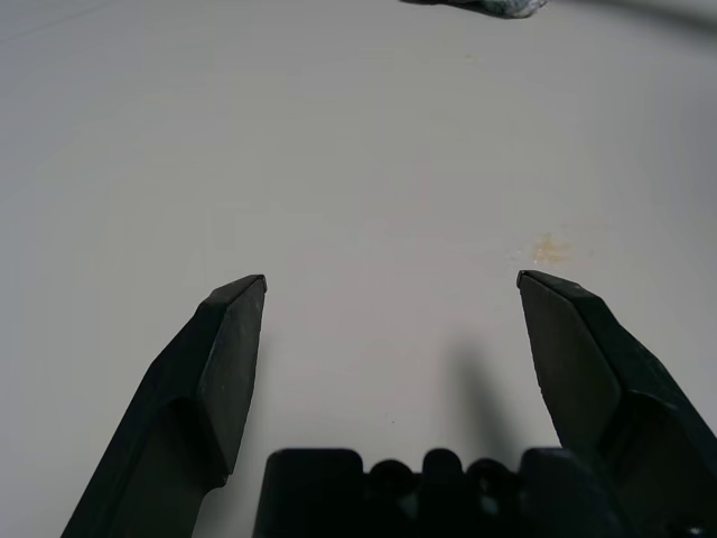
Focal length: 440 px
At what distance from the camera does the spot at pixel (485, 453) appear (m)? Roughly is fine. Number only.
0.15

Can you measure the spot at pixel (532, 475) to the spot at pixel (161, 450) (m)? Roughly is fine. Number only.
0.06

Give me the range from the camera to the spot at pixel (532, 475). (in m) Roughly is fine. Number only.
0.06

